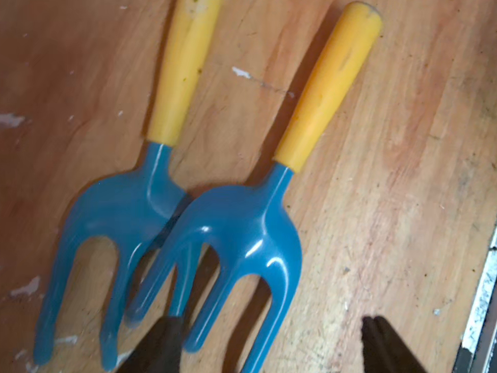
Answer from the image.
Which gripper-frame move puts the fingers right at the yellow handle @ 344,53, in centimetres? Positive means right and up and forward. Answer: [4.4, 4.0, 13.3]
